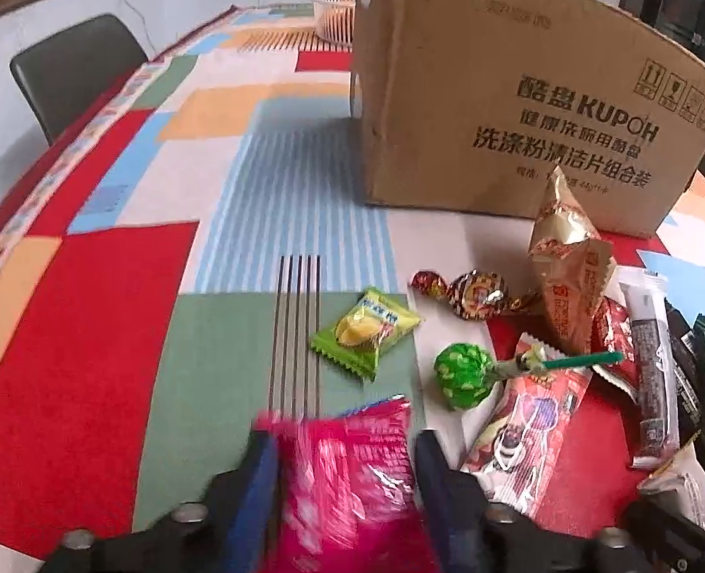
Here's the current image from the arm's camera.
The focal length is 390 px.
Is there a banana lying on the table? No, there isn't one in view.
How far does the yellow-green candy at pixel (365, 333) sit from the white basket at pixel (336, 22)? Roughly is fine. The estimated distance from the yellow-green candy at pixel (365, 333) to the white basket at pixel (336, 22) is 0.53 metres.
Tell me how far into the scene the spot at pixel (569, 435) sits, measured from the camera. Roughly is fine. The picture puts the spot at pixel (569, 435) at a depth of 0.14 metres.
The yellow-green candy at pixel (365, 333) or the pink snack packet at pixel (349, 494): which one is farther away from the camera? Between the yellow-green candy at pixel (365, 333) and the pink snack packet at pixel (349, 494), the greater distance from the camera belongs to the yellow-green candy.
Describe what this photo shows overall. A table is covered with a colorful patchwork-patterned cloth, with a large cardboard box toward the back. Several wrapped sweets and snack packets lie in front of the box, mostly on the right side. A bright pink packet is at the bottom between dark gripper fingers, and a dark chair stands at the upper left.
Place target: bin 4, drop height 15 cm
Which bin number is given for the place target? Bin 4
Does the camera see the white basket at pixel (336, 22) from a shorter distance than the spot at pixel (349, 141)? No
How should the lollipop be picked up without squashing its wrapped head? Grip it gently by the stick.
